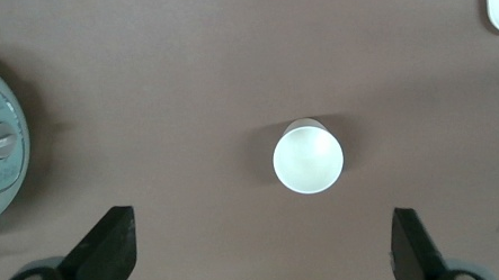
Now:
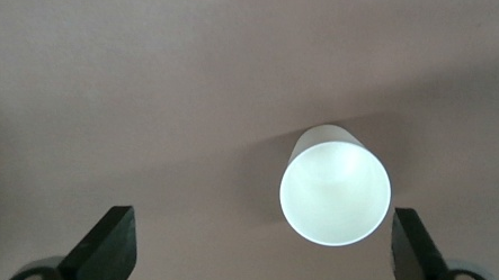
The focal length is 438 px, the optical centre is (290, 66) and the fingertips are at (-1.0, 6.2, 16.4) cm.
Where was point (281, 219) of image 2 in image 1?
[273, 181]
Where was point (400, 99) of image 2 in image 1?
[357, 103]
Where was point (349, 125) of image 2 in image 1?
[322, 119]
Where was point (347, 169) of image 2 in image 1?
[318, 150]
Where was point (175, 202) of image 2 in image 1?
[199, 167]
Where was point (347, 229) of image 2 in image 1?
[315, 185]
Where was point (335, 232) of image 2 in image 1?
[307, 186]
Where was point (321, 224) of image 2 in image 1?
[299, 181]
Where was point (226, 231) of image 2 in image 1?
[235, 188]
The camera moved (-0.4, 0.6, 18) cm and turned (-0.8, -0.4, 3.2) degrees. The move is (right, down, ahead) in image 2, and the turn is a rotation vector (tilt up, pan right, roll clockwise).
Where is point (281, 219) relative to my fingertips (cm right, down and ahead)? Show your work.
Match in image 1: (273, 181)
Lens distortion: small
Corrected for the turn = (273, 181) rotated by (0.8, 0.4, -3.2) degrees = (282, 175)
Shift in y = 175 - 219 = -44 px
Pixels from centre = 175 - 66 = 109 px
Depth = (focal length * move down - pixels from centre * move ahead) / shift = (438 * 0.6 - 109 * 18) / (-44) = (262.8 - 1962) / (-44) = -1699.2 / (-44) = 38.6 cm
Right of the camera ~ -0.9 cm
Down from the camera ~ 13.6 cm
From the fingertips = (right, down, depth) - fingertips = (-0.9, 13.6, 38.6) - (-1.0, 6.2, 16.4) = (0.1, 7.4, 22.2) cm
Would closing now pinch that exact spot? no
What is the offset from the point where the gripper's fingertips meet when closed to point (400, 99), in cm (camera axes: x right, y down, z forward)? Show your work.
Match in image 1: (357, 103)
Lens distortion: small
Corrected for the turn = (357, 103) rotated by (0.8, 0.4, -3.2) degrees = (362, 93)
Shift in x = 362 - 400 = -38 px
Pixels from centre = 362 - 290 = 72 px
Depth = (focal length * move right - pixels from centre * move ahead) / shift = (438 * (-0.4) - 72 * 18) / (-38) = (-175.2 - 1296) / (-38) = -1471.2 / (-38) = 38.7 cm
Right of the camera = (x - centre x) * depth / focal length = (400 - 290) * 38.7 / 438 = 9.7 cm
Down from the camera = (y - centre y) * depth / focal length = (99 - 66) * 38.7 / 438 = 2.9 cm
From the fingertips = (right, down, depth) - fingertips = (9.7, 2.9, 38.7) - (-1.0, 6.2, 16.4) = (10.7, -3.3, 22.3) cm
Would closing now pinch that exact spot? no
